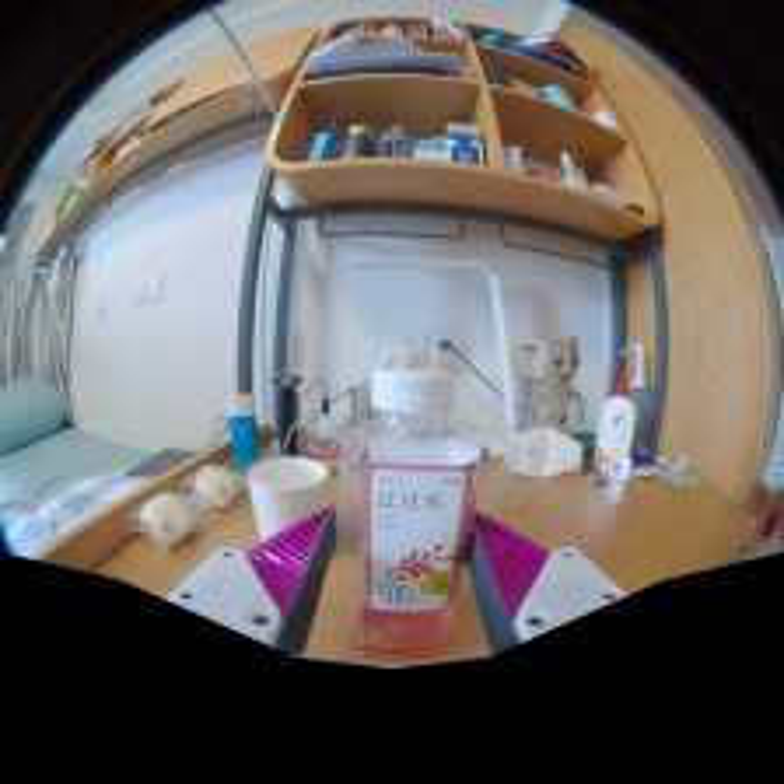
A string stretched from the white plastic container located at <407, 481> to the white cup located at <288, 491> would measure 0.146 m.
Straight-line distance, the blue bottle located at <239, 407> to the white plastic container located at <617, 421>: 0.647 m.
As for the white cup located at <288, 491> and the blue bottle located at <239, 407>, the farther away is the blue bottle.
